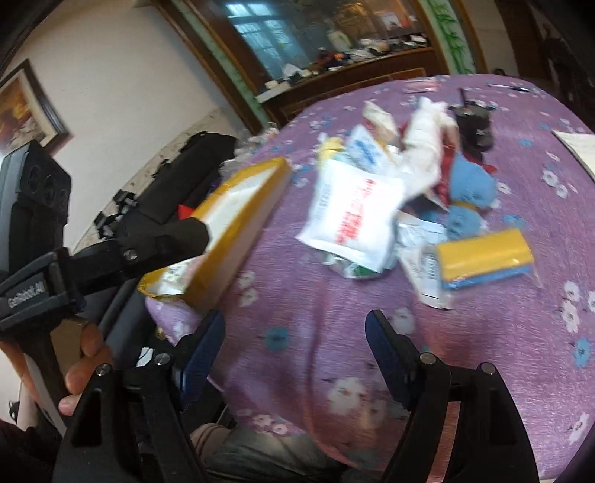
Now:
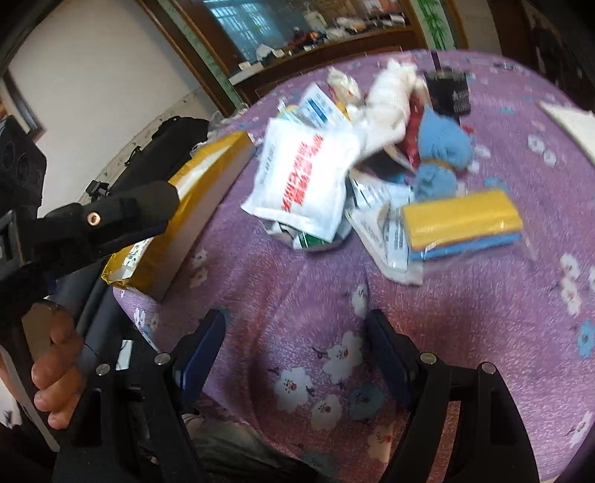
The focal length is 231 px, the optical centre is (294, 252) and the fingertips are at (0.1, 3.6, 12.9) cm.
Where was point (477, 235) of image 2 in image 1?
[495, 269]
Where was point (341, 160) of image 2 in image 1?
[389, 202]
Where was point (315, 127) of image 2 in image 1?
[364, 170]
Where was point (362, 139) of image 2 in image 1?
[407, 184]
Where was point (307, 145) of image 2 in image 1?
[359, 187]
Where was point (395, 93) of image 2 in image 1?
[430, 135]
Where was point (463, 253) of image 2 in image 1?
[485, 283]
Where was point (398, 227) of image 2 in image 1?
[432, 261]
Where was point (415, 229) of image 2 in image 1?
[448, 264]
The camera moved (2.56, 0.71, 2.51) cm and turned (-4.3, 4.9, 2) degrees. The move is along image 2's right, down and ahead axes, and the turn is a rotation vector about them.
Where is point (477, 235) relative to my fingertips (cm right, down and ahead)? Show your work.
Same point in image 1: (495, 269)
Lens distortion: too large to triangulate
Estimated depth ≈ 9.6 cm
Right of the camera ≈ 9.9 cm
Down from the camera ≈ -0.9 cm
Offset = (right, down, depth) − fingertips = (9.9, -0.9, 9.6) − (0.1, 3.6, 12.9) = (9.8, -4.5, -3.3) cm
Between the fingers? no
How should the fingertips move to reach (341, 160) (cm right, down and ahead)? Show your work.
Same point in image 1: (389, 202)
Lens distortion: too large to triangulate
Estimated depth ≈ 13.4 cm
Right of the camera ≈ 2.9 cm
Down from the camera ≈ -5.8 cm
Offset = (right, down, depth) − fingertips = (2.9, -5.8, 13.4) − (0.1, 3.6, 12.9) = (2.8, -9.4, 0.5) cm
Between the fingers? no
